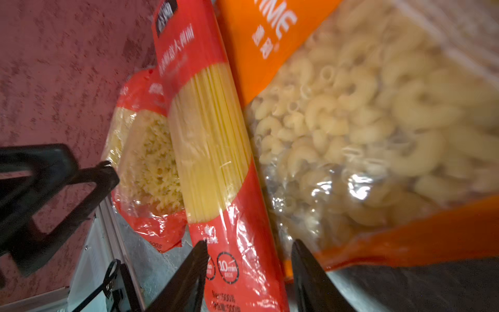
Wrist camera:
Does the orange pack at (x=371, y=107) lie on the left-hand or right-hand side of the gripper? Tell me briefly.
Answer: Relative to the gripper, the orange pack at (x=371, y=107) is on the right.
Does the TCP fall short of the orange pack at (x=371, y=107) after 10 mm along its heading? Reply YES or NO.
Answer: YES
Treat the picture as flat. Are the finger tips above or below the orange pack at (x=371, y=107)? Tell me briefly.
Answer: The finger tips appear below the orange pack at (x=371, y=107) in the picture.
